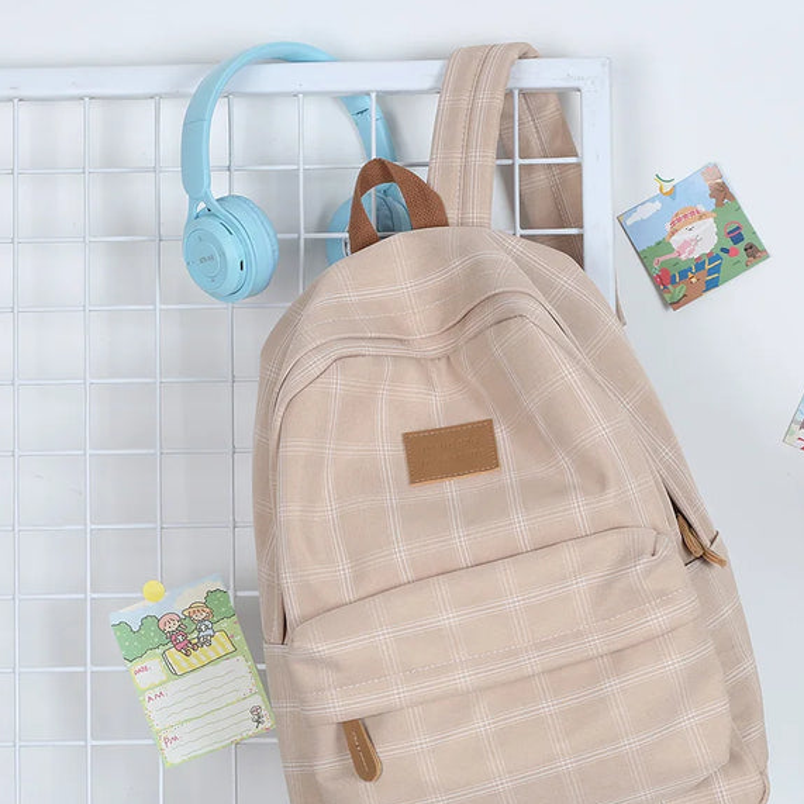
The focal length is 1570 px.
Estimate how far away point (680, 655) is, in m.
0.877
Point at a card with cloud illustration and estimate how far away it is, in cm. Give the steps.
Location: (693, 235)
Endpoints: (628, 238), (756, 233)
Span in the image = √((756 − 628)² + (238 − 233)²) = 128 px
Actual span ≈ 8.6 cm
Distance = focal length × actual span / span in the image = 1570 × 8.6 / 128 = 105.5 cm
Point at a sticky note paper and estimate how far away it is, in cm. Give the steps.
Location: (192, 670)
Endpoints: (152, 590), (221, 746)
Span in the image = √((221 − 152)² + (746 − 590)²) = 171 px
Actual span ≈ 11.1 cm
Distance = focal length × actual span / span in the image = 1570 × 11.1 / 171 = 101.9 cm
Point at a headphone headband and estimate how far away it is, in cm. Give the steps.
Location: (216, 89)
Endpoints: (182, 131), (365, 95)
Span in the image = √((365 − 182)² + (131 − 95)²) = 187 px
Actual span ≈ 11.5 cm
Distance = focal length × actual span / span in the image = 1570 × 11.5 / 187 = 96.6 cm
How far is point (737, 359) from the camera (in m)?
1.058
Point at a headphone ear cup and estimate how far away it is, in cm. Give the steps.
Location: (231, 249)
Endpoints: (225, 196), (235, 300)
Span in the image = √((235 − 225)² + (300 − 196)²) = 104 px
Actual span ≈ 6.4 cm
Distance = focal length × actual span / span in the image = 1570 × 6.4 / 104 = 96.6 cm
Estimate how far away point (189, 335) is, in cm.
105.7
